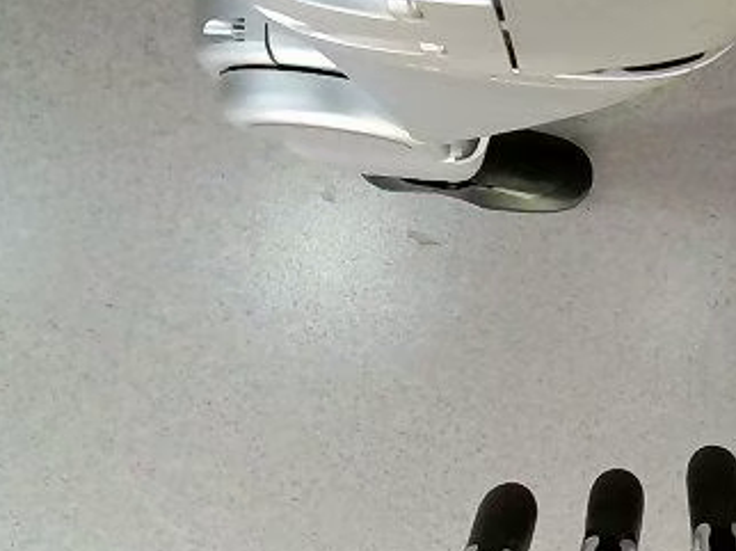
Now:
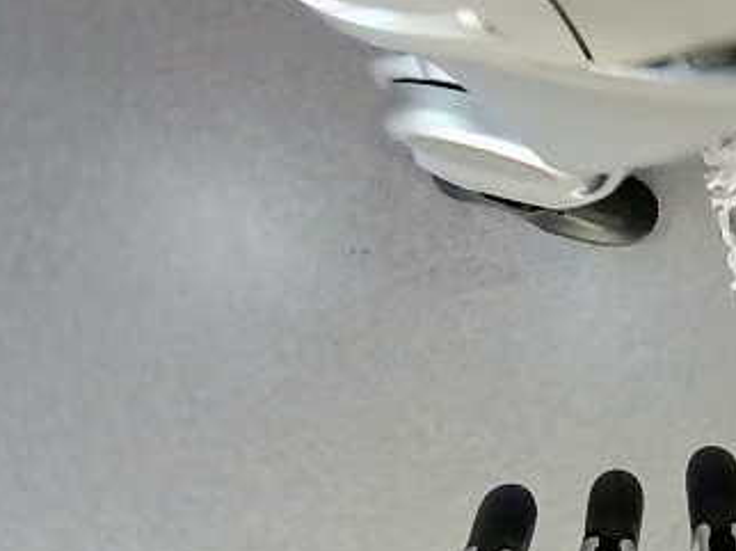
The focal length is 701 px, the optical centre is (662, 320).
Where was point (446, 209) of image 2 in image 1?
out of view
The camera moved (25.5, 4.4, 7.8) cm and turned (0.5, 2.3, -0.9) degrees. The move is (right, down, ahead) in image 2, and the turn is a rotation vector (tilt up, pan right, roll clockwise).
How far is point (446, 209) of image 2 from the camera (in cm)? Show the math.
In image 1: out of view, so can't triangulate
Estimated depth ≈ 53.0 cm
